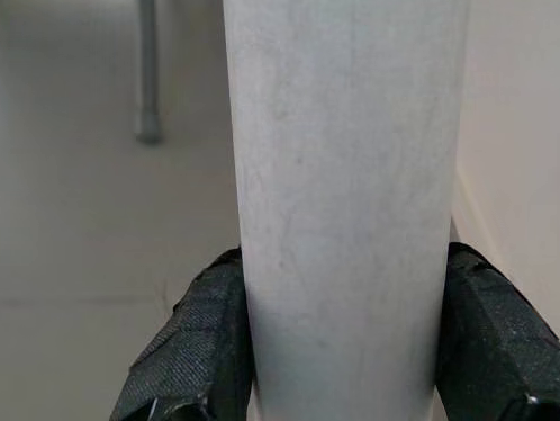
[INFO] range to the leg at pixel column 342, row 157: 6 cm.
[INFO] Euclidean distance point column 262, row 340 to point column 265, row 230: 2 cm.
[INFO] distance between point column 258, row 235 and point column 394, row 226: 2 cm.
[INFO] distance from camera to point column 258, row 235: 7 cm.
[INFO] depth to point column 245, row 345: 8 cm.
